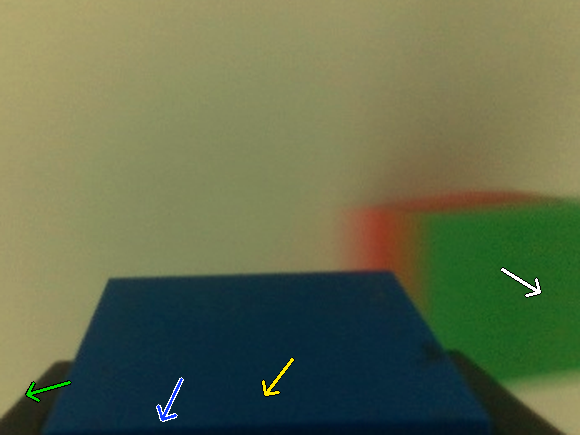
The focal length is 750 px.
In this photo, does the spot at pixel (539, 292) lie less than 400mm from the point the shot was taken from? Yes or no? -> yes
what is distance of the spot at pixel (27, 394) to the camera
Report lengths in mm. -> 102mm
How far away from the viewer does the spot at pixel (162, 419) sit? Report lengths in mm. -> 97mm
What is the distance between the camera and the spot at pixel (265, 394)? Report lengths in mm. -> 104mm
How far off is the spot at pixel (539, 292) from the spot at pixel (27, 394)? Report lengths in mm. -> 145mm
